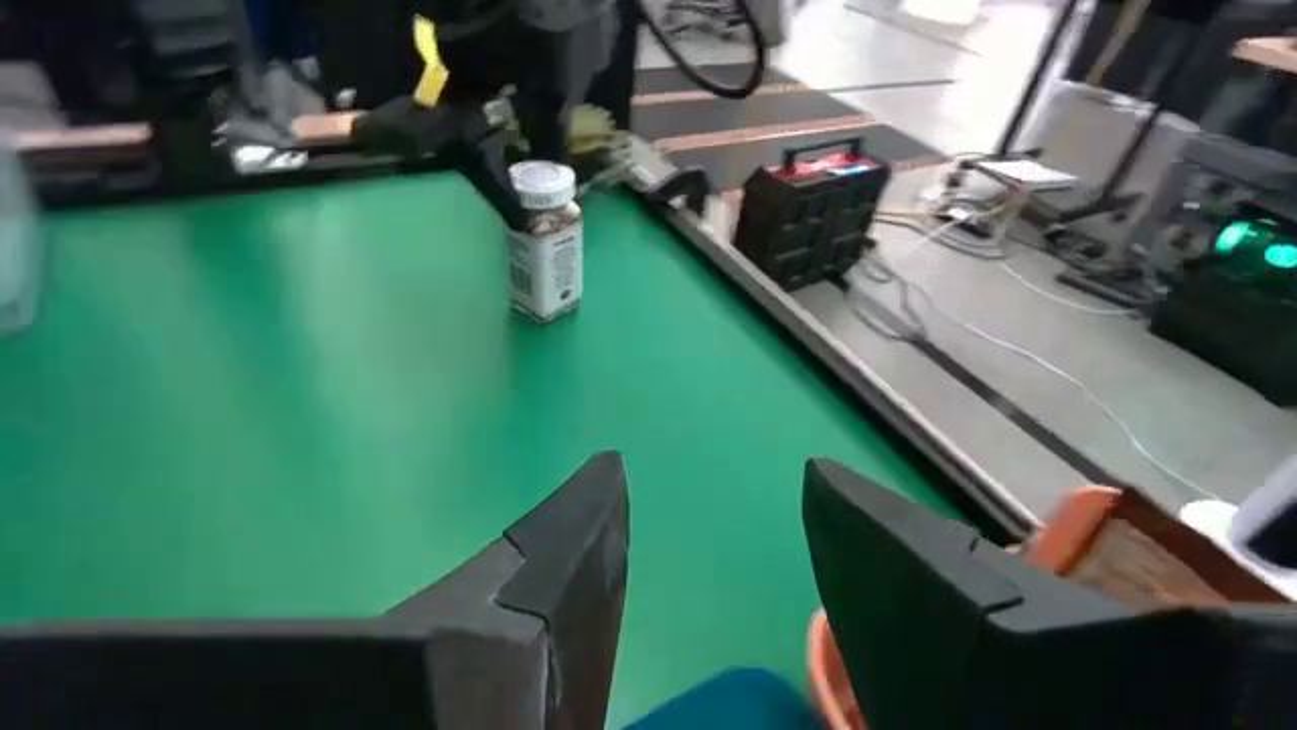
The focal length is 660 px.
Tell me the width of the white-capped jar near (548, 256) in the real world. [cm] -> 5.3 cm
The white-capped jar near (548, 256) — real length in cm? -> 11.3 cm
